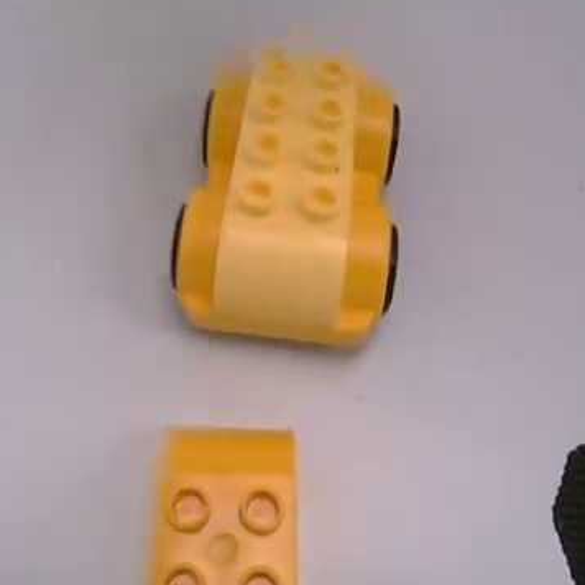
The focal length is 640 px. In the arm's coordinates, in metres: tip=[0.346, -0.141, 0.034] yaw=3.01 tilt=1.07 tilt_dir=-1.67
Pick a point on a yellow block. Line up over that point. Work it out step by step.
Yellow block: at (224, 536)
Going straight down, the gripper lands at: (267, 546)
Offset right in the picture ~ -0.009 m
Offset up in the picture ~ 0.002 m
Picture right, in the arm's axes = (cos(yaw), sin(yaw)) = (cos(3.01), sin(3.01)) = (-0.991, 0.131)
Picture up, in the arm's axes = (-sin(yaw), cos(yaw)) = (-0.131, -0.991)
Move = offset right * picture right + offset up * picture up = -0.009 * (-0.991, 0.131) + 0.002 * (-0.131, -0.991) = (0.009, -0.003) m
New position = tip + move = (0.346, -0.141) + (0.009, -0.003) = (0.355, -0.144) m
Distance to move = sqrt(0.009**2 + (-0.003)**2) = 0.009 m
Lined up already (within 0.02 m)? 0.009 < 0.02, so yes
